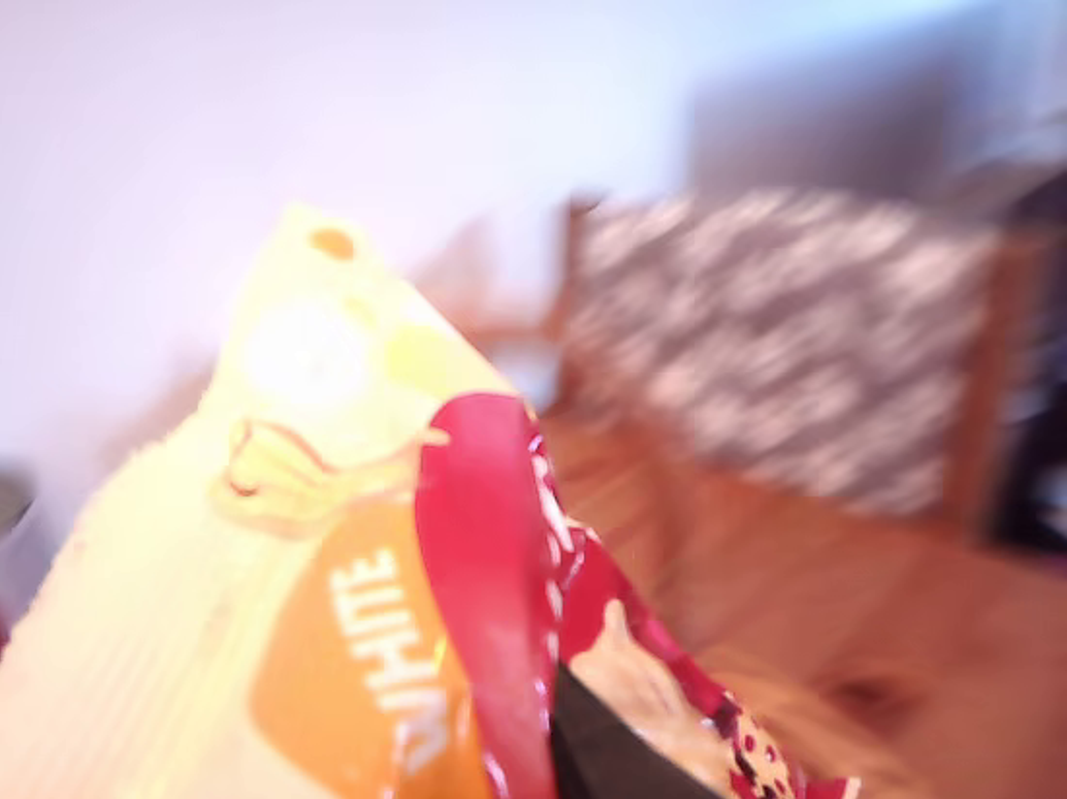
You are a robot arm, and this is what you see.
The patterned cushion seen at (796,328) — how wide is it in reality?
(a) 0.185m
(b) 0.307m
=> a
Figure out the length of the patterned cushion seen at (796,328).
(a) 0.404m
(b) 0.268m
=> b
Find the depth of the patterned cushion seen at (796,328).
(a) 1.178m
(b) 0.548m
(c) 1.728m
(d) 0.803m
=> b
